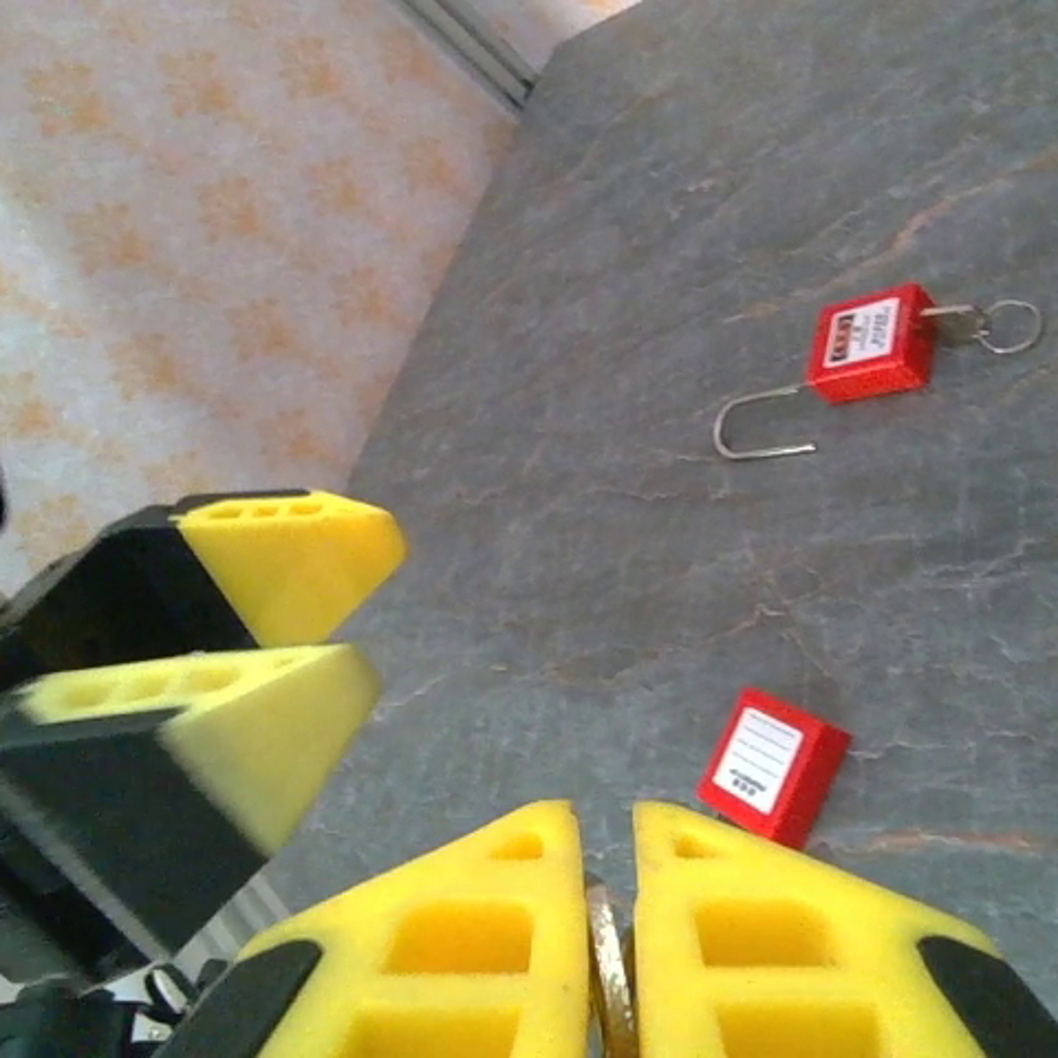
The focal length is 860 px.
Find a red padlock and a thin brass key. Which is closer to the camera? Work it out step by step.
Red padlock: pixel (772, 765), depth ~ 29.7 cm
Thin brass key: pixel (609, 970), depth ~ 7.2 cm
Depths: 7.2 < 29.7
Closer: thin brass key
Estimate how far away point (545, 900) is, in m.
0.070
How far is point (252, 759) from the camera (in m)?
0.163
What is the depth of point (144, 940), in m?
0.168
